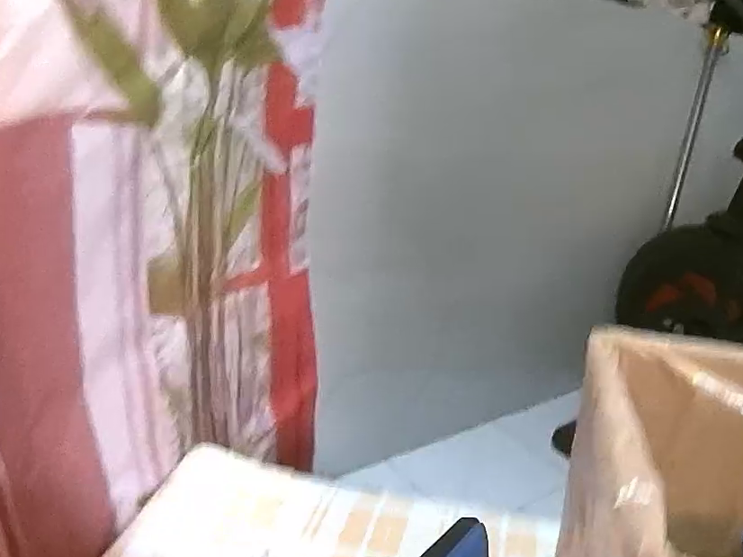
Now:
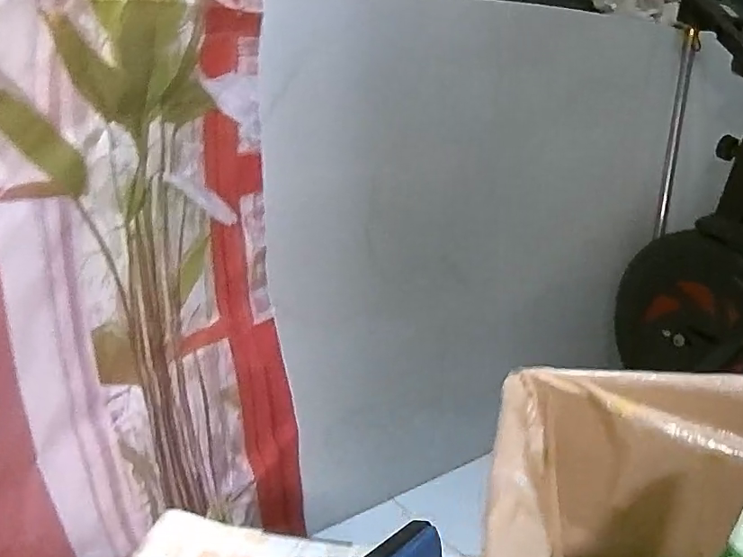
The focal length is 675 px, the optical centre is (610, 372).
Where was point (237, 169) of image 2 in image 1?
[292, 120]
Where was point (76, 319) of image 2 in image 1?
[135, 248]
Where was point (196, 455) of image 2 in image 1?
[225, 395]
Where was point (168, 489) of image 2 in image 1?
[197, 427]
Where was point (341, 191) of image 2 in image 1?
[372, 153]
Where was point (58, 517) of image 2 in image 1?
[96, 444]
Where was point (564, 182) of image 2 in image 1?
[582, 166]
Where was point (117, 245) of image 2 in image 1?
[180, 179]
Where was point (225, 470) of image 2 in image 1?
[249, 413]
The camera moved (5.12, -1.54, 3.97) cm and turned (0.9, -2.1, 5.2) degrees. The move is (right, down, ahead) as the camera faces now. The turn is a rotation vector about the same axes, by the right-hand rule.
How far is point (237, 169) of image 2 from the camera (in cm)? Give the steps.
Same point in image 1: (292, 120)
Lens distortion: too large to triangulate
Estimated depth ≈ 60.3 cm
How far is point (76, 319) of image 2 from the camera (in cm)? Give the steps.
Same point in image 1: (135, 248)
Lens distortion: too large to triangulate
Estimated depth ≈ 39.5 cm
